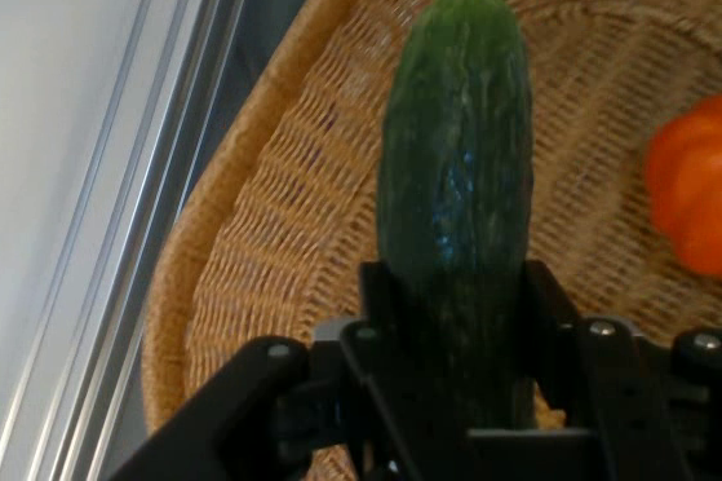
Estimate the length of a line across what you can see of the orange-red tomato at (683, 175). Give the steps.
True size ≈ 5.8 cm
Endpoints: (683, 115), (683, 264)
Apparent size = 264 - 115 = 149 px
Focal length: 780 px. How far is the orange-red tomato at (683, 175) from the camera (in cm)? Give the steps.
Distance from the camera = focal length · true size / apparent size = 780 · 5.8 / 149 = 30.4 cm
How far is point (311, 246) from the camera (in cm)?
40.0
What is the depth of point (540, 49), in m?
0.389
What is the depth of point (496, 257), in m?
0.162
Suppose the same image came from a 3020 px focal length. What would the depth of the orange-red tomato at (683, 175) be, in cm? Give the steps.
Distance from the camera = focal length · true size / apparent size = 3020 · 5.8 / 149 = 117.6 cm
